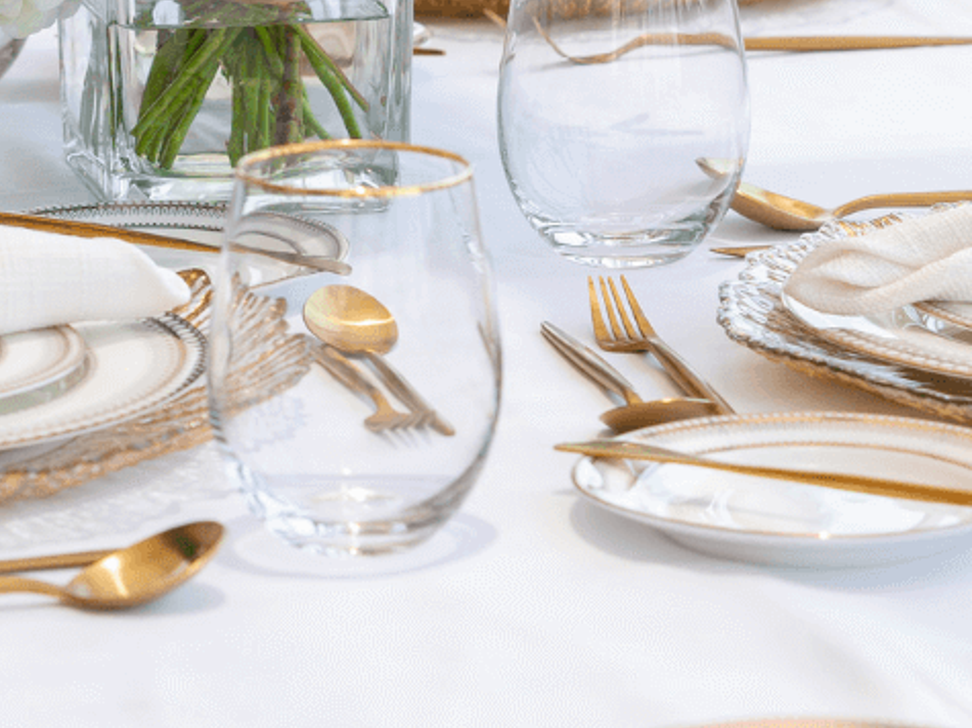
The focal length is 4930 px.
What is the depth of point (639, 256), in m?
1.820
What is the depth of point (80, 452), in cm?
163.3
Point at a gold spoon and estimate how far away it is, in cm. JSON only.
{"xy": [78, 592], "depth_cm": 156.2}
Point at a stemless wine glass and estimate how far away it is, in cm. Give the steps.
Location: (371, 356)
Opposite edges: (350, 142), (357, 551)
Span in pixels = √((357 − 350)² + (551 − 142)²) = 409 px
Real span ≈ 12.7 cm
Distance from the camera = focal length × real span ÷ span in pixels = 4930 × 12.7 ÷ 409 = 153.1 cm
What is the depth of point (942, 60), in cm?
208.3
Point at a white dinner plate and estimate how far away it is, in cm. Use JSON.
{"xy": [78, 407], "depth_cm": 165.2}
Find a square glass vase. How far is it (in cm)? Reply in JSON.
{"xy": [242, 46], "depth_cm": 185.0}
